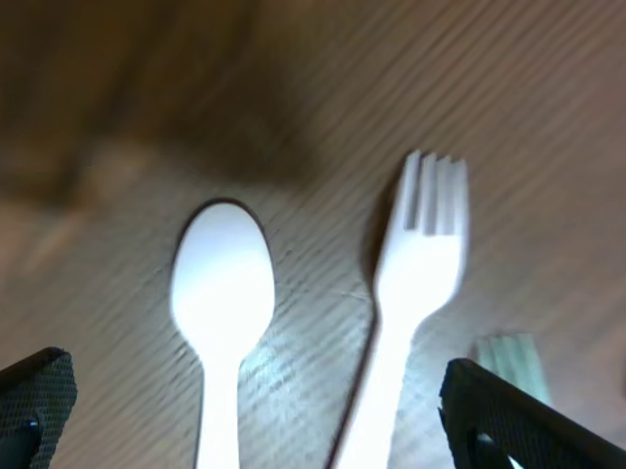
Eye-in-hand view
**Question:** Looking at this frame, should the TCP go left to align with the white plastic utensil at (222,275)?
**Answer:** Yes.

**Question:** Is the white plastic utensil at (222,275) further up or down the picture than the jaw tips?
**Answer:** Up.

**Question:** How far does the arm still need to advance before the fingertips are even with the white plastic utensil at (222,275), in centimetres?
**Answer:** Approx. 5.0 cm.

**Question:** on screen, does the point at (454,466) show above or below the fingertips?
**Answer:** Below.

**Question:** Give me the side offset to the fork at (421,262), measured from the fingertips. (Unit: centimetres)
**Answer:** Right: 5.3 cm.

